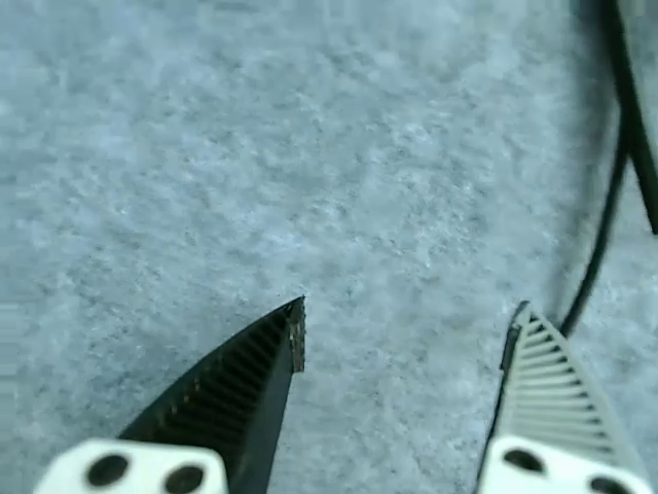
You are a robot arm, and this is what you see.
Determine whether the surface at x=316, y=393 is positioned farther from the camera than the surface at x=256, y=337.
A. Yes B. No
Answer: A. Yes
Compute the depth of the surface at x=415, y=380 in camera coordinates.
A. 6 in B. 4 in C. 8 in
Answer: A. 6 in
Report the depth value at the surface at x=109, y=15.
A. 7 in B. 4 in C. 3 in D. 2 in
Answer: B. 4 in
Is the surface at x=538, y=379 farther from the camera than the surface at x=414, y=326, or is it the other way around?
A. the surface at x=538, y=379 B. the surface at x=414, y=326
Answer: B. the surface at x=414, y=326
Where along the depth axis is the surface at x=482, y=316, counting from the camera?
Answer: 5 in
